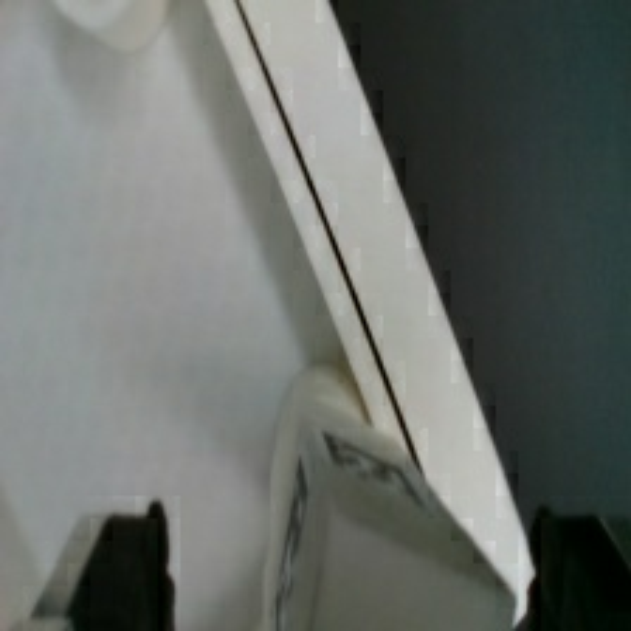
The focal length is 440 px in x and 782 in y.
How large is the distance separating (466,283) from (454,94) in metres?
0.038

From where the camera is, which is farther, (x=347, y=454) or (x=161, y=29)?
(x=161, y=29)

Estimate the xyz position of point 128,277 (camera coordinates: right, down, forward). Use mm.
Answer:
(-68, -7, 157)

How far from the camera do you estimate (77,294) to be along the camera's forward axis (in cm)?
15.8

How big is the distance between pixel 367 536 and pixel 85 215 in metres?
0.131

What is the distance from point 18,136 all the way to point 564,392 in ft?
0.658

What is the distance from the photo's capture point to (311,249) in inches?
5.14

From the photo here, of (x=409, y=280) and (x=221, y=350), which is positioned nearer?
(x=409, y=280)

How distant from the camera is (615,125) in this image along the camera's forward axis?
157mm

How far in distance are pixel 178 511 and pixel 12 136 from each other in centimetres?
9.3

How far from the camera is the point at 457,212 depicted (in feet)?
0.522

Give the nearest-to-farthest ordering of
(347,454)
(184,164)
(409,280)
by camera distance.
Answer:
(347,454)
(409,280)
(184,164)

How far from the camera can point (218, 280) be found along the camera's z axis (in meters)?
0.157

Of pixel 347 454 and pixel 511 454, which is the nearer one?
pixel 347 454

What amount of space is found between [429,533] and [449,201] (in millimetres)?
96

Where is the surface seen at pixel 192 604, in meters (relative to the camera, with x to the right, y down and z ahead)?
(-0.047, 0.061, 0.165)

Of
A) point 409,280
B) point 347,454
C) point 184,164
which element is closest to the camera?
point 347,454

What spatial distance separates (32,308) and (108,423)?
0.035m

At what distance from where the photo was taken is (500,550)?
141 mm

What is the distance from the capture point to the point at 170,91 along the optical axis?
152mm

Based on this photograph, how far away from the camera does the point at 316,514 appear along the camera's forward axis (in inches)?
2.82

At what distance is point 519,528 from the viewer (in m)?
0.140

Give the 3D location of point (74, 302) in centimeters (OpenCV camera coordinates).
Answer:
(-8.7, -0.2, 15.8)
